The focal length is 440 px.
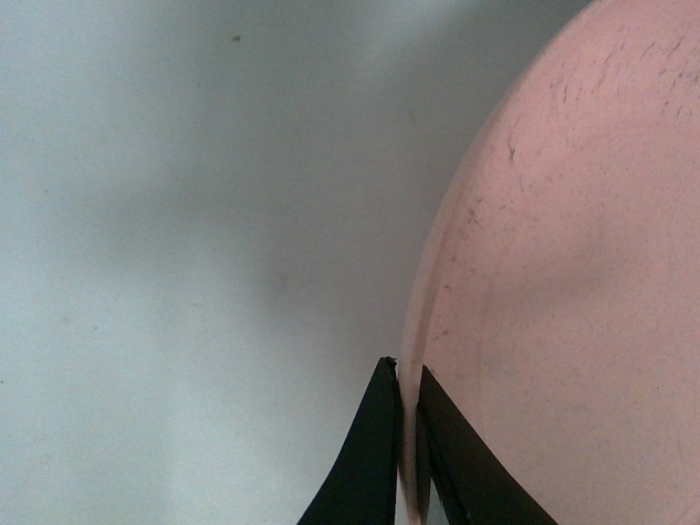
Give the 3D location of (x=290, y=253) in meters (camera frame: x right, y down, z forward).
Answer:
(-0.021, -0.003, 0.155)

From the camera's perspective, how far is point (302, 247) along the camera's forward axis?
15.6 cm

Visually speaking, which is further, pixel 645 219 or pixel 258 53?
pixel 258 53

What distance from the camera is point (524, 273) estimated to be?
12.0 cm

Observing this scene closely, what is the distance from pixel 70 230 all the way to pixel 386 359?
11.5 cm

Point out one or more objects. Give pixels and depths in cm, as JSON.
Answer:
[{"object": "pink plate", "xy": [573, 275], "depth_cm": 12.5}]

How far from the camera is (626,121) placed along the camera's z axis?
0.128 m

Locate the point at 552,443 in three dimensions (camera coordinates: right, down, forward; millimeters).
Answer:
(59, 53, 127)

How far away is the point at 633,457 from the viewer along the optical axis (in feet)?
0.454

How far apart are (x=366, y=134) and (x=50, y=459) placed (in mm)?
154

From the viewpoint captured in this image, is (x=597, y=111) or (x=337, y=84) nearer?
(x=597, y=111)

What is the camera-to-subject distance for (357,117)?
0.159 meters

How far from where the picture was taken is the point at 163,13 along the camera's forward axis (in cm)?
14.9

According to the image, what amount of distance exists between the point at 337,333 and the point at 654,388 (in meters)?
0.104

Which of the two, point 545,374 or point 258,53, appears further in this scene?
point 258,53

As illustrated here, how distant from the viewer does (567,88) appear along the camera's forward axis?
0.390 feet

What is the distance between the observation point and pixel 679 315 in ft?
0.454
